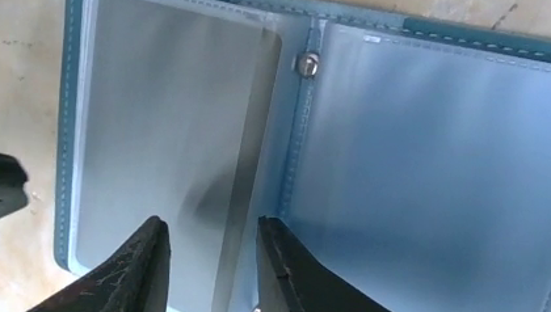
Prompt: Give me the range from the camera to the spot at pixel <345, 254>. Answer in a sentence.
Response: The camera is 14.5 centimetres from the spot at pixel <345, 254>.

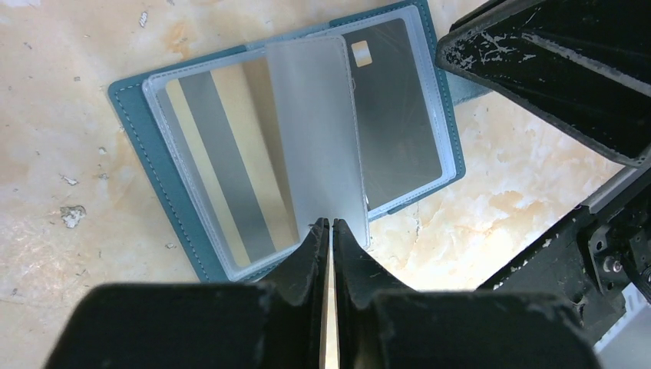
Prompt: Give me the range from the camera to the spot at pixel <587, 221>. Answer in a sentence.
Response: The camera is 25.4 centimetres from the spot at pixel <587, 221>.

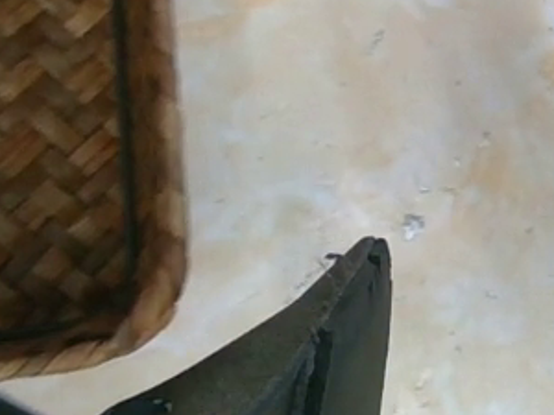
Prompt: Give me the range from the camera to the spot at pixel <486, 380>. Answer in a sentence.
Response: The camera is 27.7 centimetres from the spot at pixel <486, 380>.

